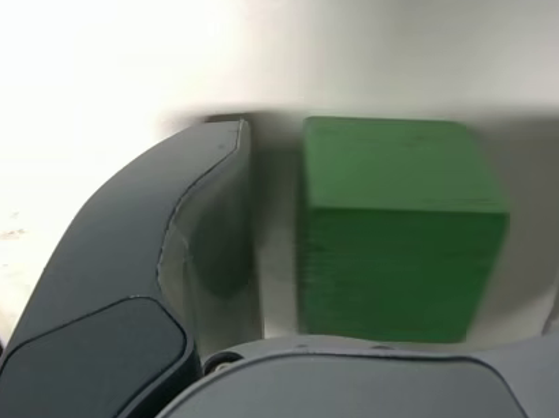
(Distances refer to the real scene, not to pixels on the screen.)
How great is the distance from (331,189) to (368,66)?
1.51 inches

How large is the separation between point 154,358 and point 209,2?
0.085m

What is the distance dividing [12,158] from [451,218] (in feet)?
0.380

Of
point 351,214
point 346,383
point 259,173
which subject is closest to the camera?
point 346,383

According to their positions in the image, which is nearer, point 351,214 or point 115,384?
point 115,384

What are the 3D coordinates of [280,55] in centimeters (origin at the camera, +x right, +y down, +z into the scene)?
(0.0, -3.8, 12.8)

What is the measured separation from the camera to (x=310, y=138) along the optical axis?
129 mm

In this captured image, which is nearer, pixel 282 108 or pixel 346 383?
pixel 346 383

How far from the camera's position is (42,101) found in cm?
13.4

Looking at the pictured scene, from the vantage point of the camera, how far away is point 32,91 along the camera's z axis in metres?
0.132

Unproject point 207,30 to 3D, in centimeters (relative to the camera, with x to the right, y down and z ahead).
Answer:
(-1.7, -4.3, 12.3)

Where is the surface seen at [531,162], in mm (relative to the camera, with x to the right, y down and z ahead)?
(68, -13, 148)

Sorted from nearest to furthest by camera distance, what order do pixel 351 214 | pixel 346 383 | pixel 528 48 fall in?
1. pixel 346 383
2. pixel 351 214
3. pixel 528 48

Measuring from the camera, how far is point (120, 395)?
0.063 meters

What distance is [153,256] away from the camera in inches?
3.16

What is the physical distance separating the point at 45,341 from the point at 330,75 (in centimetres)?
9.1

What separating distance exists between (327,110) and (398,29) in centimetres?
2.6

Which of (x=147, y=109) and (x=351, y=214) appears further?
(x=147, y=109)

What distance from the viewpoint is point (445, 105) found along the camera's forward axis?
0.449ft

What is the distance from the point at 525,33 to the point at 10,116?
131 millimetres

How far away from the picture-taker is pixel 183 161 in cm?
10.1

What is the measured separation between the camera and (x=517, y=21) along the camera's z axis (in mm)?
124

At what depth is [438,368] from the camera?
0.061 meters
